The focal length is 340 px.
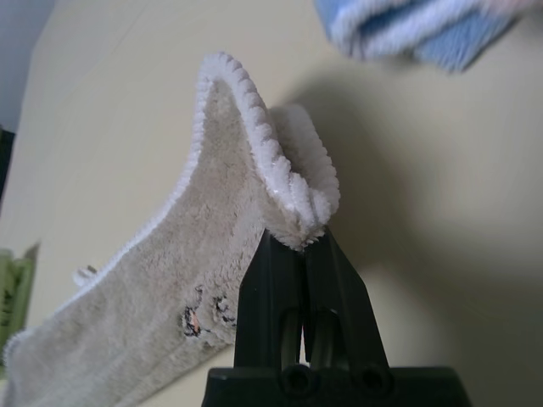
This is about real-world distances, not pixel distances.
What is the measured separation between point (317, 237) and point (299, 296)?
0.022 meters

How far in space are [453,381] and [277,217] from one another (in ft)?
0.200

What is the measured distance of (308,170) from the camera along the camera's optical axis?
0.121m

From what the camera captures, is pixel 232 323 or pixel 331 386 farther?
pixel 232 323

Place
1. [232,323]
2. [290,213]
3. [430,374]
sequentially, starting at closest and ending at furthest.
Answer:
[430,374]
[290,213]
[232,323]

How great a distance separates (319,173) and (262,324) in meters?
0.060

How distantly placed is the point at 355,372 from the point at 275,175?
63 mm

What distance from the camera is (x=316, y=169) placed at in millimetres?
121

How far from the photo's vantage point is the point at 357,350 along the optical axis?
0.071 metres

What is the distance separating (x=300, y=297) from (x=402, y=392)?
0.107 ft

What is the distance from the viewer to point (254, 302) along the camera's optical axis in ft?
0.280

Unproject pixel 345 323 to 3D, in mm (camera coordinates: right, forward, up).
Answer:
(18, 76, -28)

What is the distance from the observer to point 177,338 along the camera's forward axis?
0.189m

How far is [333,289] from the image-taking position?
85 millimetres

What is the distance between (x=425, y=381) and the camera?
61mm

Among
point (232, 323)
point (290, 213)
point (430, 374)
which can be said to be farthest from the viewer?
point (232, 323)

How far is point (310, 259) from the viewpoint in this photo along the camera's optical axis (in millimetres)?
95

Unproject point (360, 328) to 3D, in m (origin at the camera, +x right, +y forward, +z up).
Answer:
(0.021, 0.075, -0.028)

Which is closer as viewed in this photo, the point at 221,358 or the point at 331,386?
the point at 331,386

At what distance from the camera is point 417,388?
0.200 feet

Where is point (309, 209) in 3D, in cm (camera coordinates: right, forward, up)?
(1.3, 10.1, -0.2)

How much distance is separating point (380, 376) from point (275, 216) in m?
0.055
